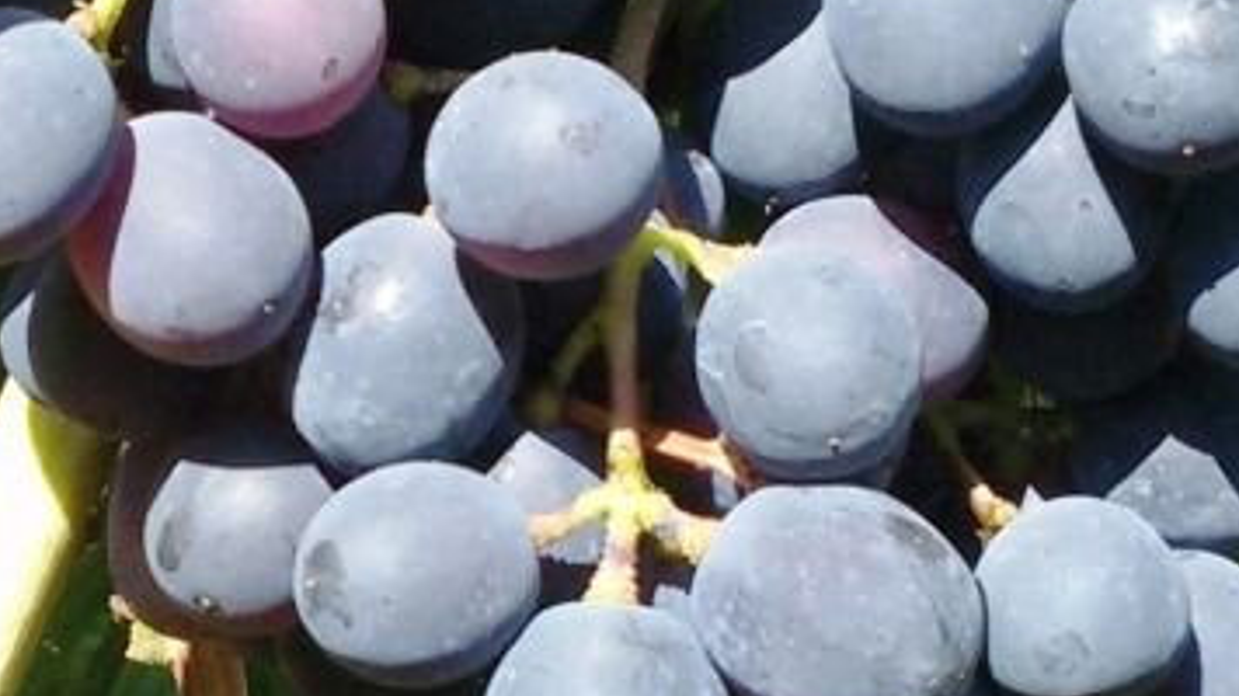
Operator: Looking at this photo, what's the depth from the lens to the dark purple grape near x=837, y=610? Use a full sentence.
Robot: The z-distance from the camera to the dark purple grape near x=837, y=610 is 36.5 centimeters.
